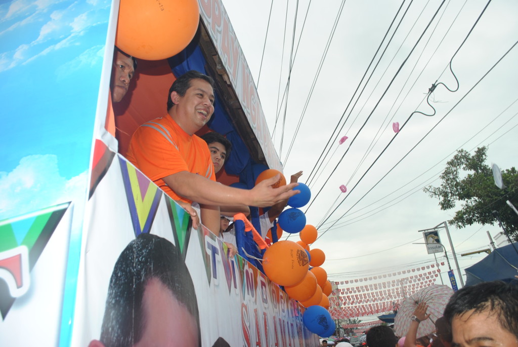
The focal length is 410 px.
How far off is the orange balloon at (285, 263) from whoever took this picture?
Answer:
approx. 2.124 meters
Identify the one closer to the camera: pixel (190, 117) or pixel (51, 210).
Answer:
pixel (51, 210)
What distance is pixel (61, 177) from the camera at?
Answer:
approx. 0.836 meters
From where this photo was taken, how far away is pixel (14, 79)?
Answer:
approx. 0.931 meters
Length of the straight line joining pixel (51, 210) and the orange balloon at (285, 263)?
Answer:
approx. 1.474 meters
